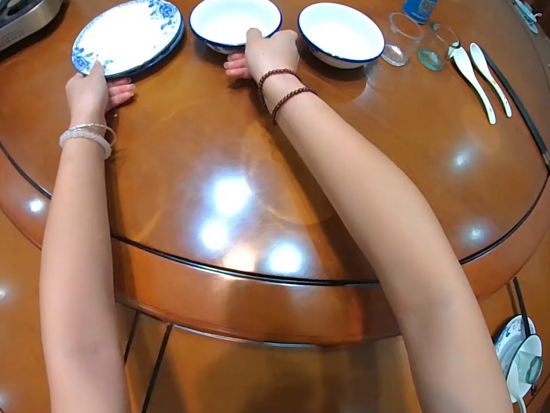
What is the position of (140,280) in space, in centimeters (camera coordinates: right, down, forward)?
(-13.2, 7.4, 26.2)

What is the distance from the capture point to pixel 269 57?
0.835 feet

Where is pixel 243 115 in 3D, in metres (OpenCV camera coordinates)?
(-0.032, -0.103, 0.317)

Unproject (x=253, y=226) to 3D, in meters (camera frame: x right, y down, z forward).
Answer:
(-0.021, 0.019, 0.285)

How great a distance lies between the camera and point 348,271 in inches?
11.21

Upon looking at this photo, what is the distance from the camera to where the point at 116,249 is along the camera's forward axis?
10.54 inches

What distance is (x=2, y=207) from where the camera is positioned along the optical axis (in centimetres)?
25.8

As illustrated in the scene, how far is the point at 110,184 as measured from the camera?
28.4 cm

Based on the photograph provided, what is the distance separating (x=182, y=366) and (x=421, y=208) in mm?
311

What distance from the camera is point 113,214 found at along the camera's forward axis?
0.277 meters

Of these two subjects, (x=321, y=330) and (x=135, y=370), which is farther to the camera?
(x=135, y=370)

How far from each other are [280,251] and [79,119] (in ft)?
0.788

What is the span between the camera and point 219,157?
0.301 metres

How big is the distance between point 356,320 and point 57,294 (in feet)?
0.874

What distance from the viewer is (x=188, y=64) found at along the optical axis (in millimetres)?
332

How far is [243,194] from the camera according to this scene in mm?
294

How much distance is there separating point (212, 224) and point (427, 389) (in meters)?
0.236

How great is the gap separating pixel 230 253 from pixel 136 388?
0.231 m

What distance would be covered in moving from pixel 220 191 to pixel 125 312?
0.196m
